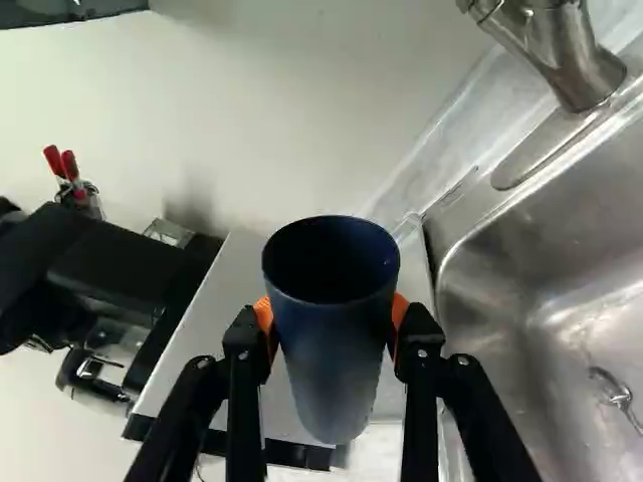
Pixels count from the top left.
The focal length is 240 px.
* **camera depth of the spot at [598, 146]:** 23.5 centimetres.
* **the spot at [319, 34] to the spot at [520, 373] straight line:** 53.3 centimetres.
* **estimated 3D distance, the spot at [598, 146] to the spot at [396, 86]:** 25.0 centimetres.
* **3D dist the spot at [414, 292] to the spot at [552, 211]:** 20.7 centimetres.
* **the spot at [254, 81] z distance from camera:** 37.0 centimetres.
